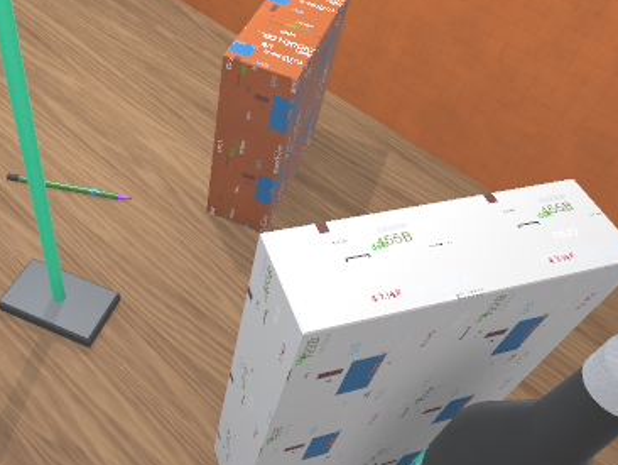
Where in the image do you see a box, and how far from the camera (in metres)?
(401, 332), 0.301 metres

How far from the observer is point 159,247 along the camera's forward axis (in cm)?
62.5

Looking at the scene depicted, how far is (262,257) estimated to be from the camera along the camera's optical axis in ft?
0.987

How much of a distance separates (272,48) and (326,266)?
0.304 metres

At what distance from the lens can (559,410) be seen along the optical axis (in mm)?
289

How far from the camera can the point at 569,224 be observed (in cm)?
34.3

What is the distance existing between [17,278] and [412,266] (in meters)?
0.406

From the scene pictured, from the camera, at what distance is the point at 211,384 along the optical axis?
0.542 metres

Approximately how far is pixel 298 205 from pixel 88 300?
26.0 cm

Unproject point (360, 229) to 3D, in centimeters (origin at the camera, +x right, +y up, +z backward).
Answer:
(2.5, 0.2, -31.2)

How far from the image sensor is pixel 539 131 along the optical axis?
3.255ft

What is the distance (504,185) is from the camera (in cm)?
108.1

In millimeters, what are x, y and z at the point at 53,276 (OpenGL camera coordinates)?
(-222, -38, -514)

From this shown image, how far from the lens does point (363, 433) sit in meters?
0.410
